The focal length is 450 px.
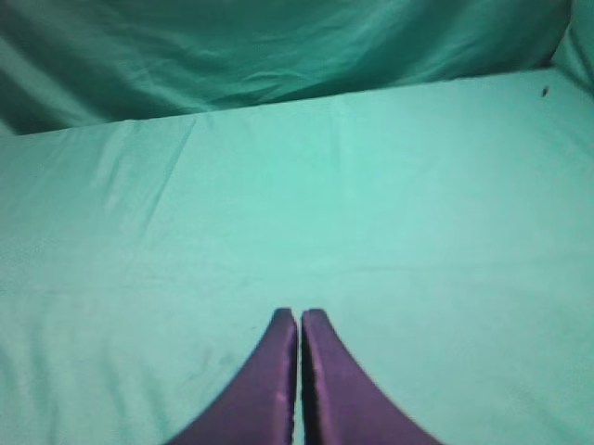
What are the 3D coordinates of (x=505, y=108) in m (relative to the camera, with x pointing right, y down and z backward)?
(0.260, -0.123, -0.579)

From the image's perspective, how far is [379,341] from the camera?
0.37 m

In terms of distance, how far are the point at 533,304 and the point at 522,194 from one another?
13.6 cm

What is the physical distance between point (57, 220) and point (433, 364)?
19.18 inches

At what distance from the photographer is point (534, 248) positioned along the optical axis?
407mm

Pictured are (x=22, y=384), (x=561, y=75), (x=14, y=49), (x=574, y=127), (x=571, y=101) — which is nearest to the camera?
(x=22, y=384)

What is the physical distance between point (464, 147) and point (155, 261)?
374 millimetres

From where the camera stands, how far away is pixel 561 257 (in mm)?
396

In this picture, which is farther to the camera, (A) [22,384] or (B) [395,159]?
(B) [395,159]

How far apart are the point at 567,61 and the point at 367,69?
26.6 centimetres

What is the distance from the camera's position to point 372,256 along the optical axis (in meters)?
0.44

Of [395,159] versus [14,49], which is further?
[14,49]

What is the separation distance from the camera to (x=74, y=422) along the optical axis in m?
0.37

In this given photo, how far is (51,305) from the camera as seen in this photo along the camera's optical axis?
47.2 cm

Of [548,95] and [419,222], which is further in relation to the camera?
[548,95]

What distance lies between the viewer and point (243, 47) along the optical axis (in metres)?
0.70

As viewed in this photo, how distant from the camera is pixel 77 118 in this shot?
794 millimetres

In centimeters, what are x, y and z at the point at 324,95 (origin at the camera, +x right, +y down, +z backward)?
(4.0, -17.8, -72.7)

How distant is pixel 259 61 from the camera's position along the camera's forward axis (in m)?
0.71

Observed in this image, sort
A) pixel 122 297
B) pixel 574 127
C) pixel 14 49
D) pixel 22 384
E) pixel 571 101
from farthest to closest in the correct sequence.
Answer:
pixel 14 49
pixel 571 101
pixel 574 127
pixel 122 297
pixel 22 384

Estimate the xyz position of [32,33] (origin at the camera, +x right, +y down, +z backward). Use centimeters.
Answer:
(-41.1, -26.6, -70.7)

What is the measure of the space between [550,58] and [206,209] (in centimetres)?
51.7

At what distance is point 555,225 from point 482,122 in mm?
188
